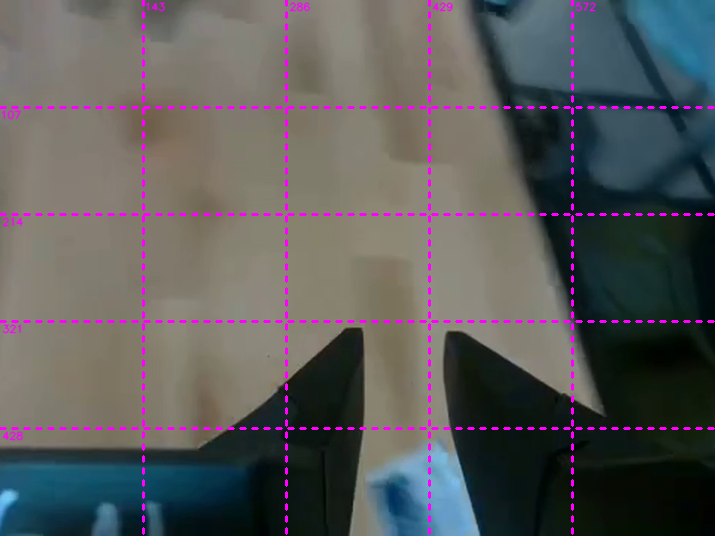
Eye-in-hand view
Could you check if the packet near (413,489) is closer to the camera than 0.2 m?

no

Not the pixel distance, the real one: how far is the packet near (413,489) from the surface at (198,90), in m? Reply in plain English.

My estimate is 0.267 m.

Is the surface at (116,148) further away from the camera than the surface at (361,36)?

no

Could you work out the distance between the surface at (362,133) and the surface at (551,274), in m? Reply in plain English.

Around 0.156 m.

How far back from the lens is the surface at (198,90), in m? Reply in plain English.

That's 0.308 m.

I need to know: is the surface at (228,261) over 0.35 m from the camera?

no

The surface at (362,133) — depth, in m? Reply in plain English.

It's 0.325 m away.

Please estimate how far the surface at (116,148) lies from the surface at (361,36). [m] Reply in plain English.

Straight line: 0.197 m.

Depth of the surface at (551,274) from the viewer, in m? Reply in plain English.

Depth: 0.312 m.

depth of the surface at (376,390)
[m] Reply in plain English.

Close to 0.253 m.

